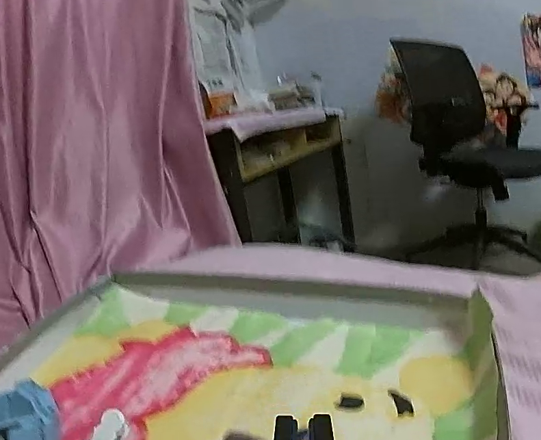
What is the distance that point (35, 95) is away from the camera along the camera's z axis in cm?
79.2

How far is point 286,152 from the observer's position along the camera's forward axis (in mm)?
1399

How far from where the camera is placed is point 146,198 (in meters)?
0.954

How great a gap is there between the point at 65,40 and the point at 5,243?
0.497 meters

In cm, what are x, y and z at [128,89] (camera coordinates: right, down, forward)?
(-35.3, -34.3, 99.2)

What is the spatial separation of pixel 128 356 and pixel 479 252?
5.167 ft

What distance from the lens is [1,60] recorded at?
2.310 ft

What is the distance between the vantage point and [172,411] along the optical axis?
0.241m

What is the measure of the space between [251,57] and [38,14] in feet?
4.367

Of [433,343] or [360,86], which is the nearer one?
[433,343]

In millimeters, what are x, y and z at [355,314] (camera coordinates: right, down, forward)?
(67, 73, 321)

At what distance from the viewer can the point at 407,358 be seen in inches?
10.57

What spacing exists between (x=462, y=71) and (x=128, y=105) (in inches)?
53.36

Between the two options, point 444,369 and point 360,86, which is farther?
point 360,86

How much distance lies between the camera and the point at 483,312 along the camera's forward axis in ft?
0.814

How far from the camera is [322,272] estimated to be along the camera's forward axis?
0.438m

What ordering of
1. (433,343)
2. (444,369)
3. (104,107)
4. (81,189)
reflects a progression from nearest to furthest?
(444,369)
(433,343)
(81,189)
(104,107)

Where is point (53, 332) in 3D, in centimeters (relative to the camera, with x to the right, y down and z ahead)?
(-19.4, 8.9, 32.7)

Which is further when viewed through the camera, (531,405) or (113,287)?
(113,287)

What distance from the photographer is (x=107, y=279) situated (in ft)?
1.288

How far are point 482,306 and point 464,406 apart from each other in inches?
2.88

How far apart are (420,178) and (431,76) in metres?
0.543

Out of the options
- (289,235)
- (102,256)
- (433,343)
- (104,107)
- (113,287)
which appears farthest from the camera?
(289,235)
